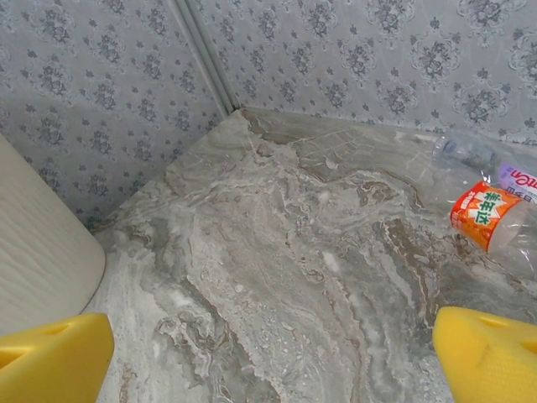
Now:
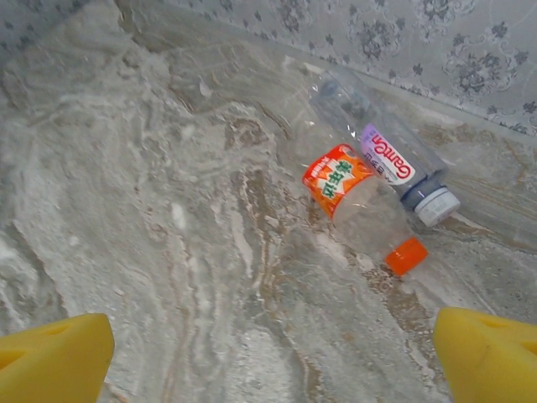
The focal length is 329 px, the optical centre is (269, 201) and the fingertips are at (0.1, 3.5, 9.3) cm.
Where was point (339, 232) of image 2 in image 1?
[494, 262]
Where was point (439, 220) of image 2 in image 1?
out of view
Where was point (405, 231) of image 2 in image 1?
out of view
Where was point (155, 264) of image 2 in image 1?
[317, 303]
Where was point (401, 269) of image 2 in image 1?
out of view
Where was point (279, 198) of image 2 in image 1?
[424, 239]
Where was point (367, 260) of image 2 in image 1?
[534, 286]
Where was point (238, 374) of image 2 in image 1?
[426, 399]
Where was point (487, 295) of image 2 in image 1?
out of view
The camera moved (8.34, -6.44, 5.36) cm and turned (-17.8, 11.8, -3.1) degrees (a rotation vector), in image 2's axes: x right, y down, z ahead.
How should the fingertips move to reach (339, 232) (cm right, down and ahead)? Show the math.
In image 1: (494, 262)
Lens distortion: small
With the camera's turn undone = (494, 262) rotated by (17.8, -11.8, 3.1) degrees = (403, 167)
Shift in y = 167 − 232 = -65 px
Pixels from centre = 167 − 201 = -34 px
Depth = (focal length × move down − pixels from centre × move ahead) ÷ shift = (329 × (-6.44) − (-34) × 5.36) ÷ (-65) = (-2118.76 − (-182.24)) ÷ (-65) = -1936.52 ÷ (-65) = 29.8 cm
Right of the camera = (x − centre x) × depth ÷ focal length = (339 − 269) × 29.8 ÷ 329 = 6.3 cm
Down from the camera = (y − centre y) × depth ÷ focal length = (232 − 201) × 29.8 ÷ 329 = 2.8 cm
From the fingertips = (right, down, depth) − fingertips = (6.3, 2.8, 29.8) − (0.1, 3.5, 9.3) = (6.2, -0.7, 20.5) cm
Between the fingers? no
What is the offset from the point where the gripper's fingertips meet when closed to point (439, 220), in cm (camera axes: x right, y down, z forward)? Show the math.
In image 1: out of view, so can't triangulate
Estimated depth ≈ 27.2 cm
Right of the camera ≈ 14.2 cm
Down from the camera ≈ 1.5 cm
From the fingertips = (right, down, depth) − fingertips = (14.2, 1.5, 27.2) − (0.1, 3.5, 9.3) = (14.1, -2.0, 17.9) cm
Between the fingers? no
